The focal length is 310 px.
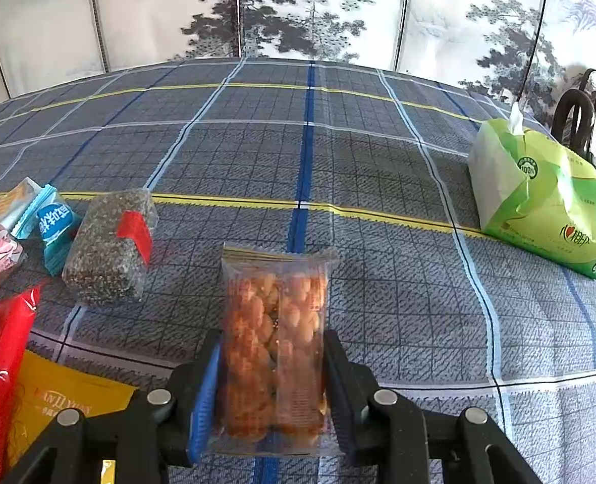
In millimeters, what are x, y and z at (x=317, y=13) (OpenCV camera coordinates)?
(72, -662, 722)

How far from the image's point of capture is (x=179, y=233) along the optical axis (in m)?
0.165

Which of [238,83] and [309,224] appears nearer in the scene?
[309,224]

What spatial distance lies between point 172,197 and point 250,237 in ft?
0.208

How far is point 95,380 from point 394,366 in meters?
0.128

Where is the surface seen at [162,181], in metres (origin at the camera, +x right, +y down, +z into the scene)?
(-0.093, -0.043, 0.197)

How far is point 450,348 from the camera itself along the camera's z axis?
0.127 m

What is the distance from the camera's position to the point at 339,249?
16.5 centimetres

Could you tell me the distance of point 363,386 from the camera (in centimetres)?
8.3

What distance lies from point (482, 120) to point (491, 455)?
41.4 centimetres

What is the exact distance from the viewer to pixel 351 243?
0.169 metres

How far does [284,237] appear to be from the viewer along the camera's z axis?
0.168 metres

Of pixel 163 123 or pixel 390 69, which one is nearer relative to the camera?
pixel 163 123

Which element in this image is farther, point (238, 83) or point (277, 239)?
point (238, 83)

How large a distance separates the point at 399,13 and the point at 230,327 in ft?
3.325

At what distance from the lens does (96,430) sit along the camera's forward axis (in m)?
0.057

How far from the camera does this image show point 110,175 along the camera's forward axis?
20.1 cm
